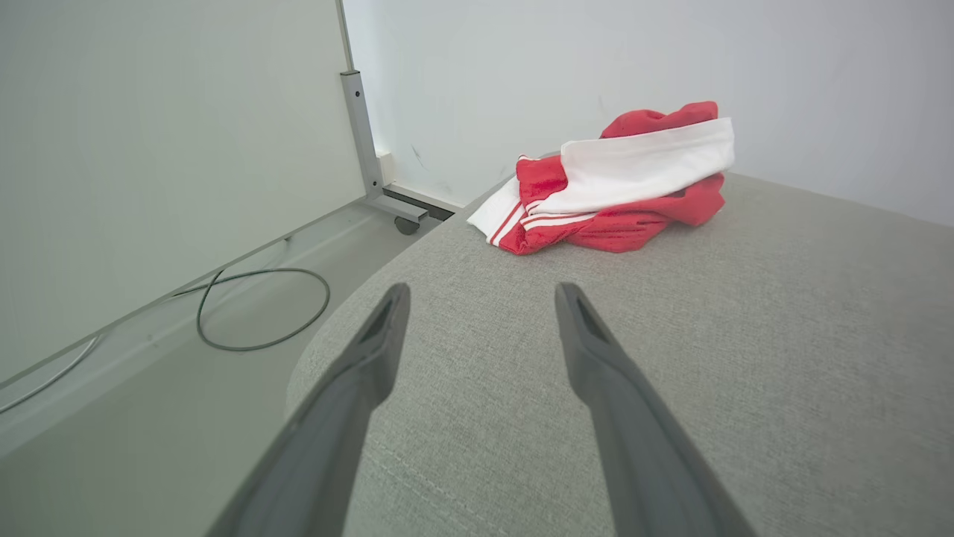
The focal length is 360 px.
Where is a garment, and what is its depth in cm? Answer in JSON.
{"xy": [598, 196], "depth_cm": 31.5}
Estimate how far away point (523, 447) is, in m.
0.194
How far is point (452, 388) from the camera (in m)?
0.223
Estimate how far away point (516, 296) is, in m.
0.274
